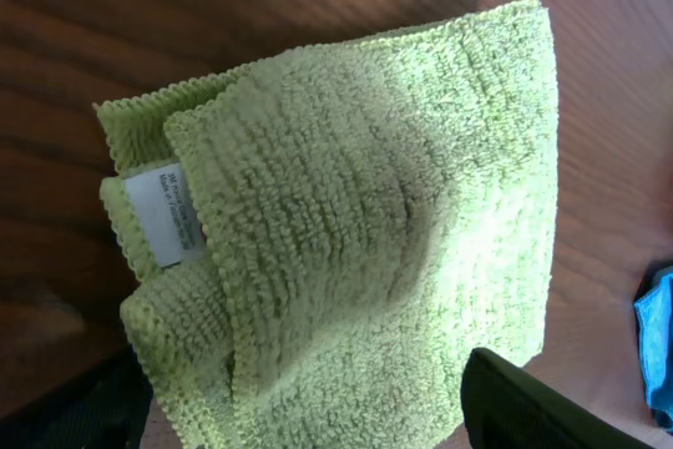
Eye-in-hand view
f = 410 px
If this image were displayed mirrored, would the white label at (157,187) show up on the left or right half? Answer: Right.
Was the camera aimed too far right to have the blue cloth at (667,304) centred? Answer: No.
